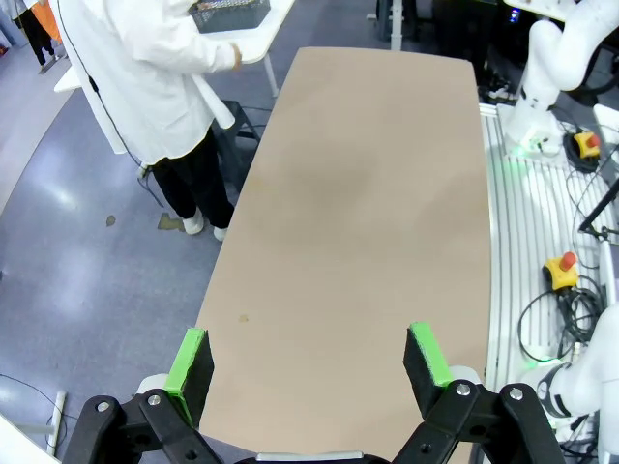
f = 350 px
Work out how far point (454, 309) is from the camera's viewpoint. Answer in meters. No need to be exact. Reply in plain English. That's 0.66 m.
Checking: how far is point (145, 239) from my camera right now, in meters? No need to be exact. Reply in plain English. Looks like 1.92 m.
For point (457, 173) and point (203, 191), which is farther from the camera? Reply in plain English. Point (203, 191) lies farther out.
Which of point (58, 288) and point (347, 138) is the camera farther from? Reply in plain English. Point (58, 288) is further.
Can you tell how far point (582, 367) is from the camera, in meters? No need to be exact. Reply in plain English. Roughly 0.45 m.
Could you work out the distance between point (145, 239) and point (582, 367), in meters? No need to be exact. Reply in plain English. Best guess: 2.07 m.
